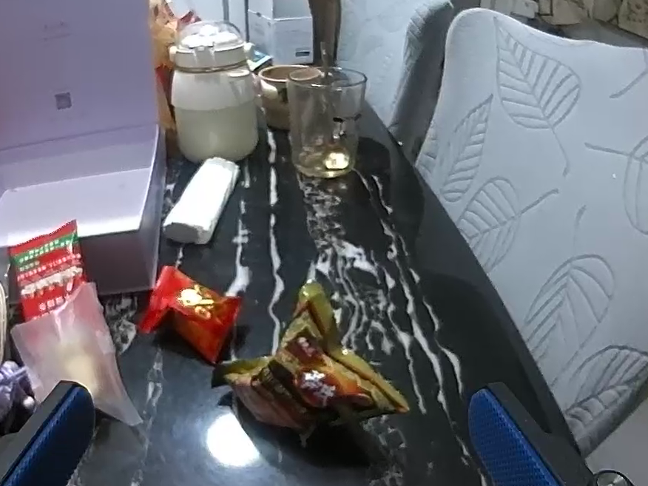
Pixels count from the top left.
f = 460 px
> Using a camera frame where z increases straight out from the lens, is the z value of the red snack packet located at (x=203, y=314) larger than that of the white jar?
no
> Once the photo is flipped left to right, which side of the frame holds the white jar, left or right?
right
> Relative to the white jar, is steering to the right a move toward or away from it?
away from
